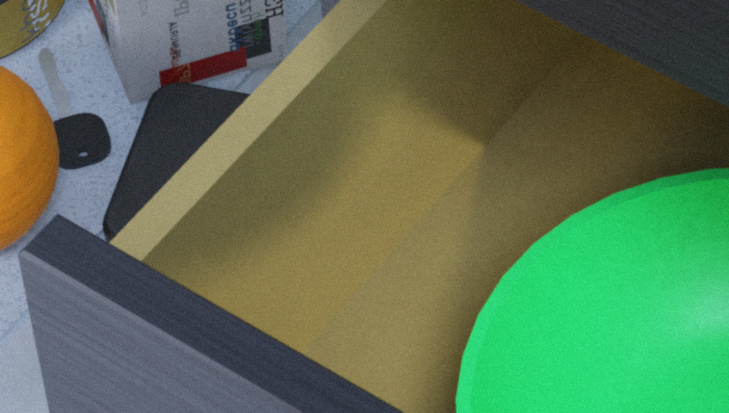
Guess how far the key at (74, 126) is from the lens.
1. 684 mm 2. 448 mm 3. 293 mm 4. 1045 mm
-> 4
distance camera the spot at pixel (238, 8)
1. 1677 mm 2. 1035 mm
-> 2
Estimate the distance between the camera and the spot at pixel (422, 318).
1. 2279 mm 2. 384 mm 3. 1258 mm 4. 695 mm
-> 4
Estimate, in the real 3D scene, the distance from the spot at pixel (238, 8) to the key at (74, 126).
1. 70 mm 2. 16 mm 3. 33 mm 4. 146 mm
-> 1
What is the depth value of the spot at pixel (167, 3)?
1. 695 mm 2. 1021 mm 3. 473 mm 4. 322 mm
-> 2
